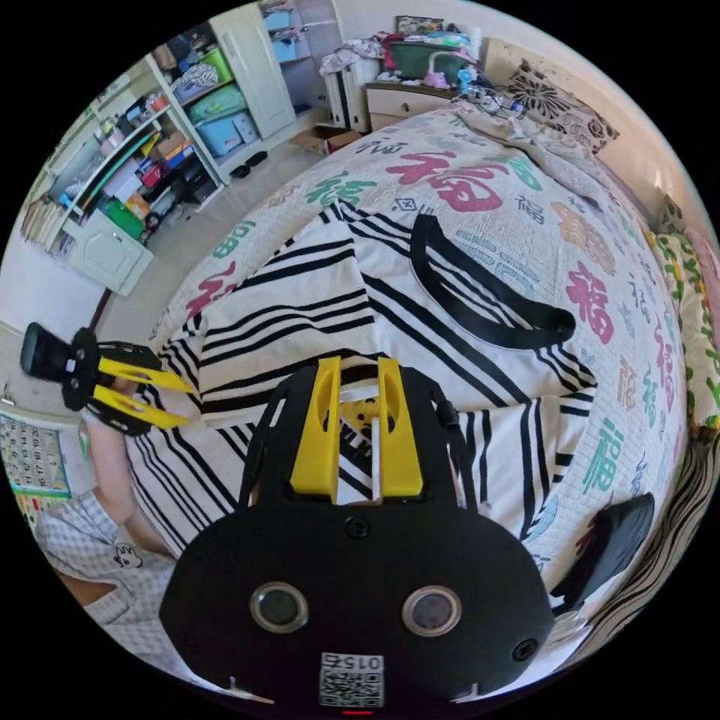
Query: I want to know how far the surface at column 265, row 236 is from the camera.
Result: About 26.2 centimeters.
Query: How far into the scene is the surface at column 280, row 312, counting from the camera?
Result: 21.9 centimeters.
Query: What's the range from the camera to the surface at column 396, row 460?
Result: 6.6 centimeters from the camera.
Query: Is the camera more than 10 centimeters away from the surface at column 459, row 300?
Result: Yes
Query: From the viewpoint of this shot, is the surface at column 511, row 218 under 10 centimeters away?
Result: No
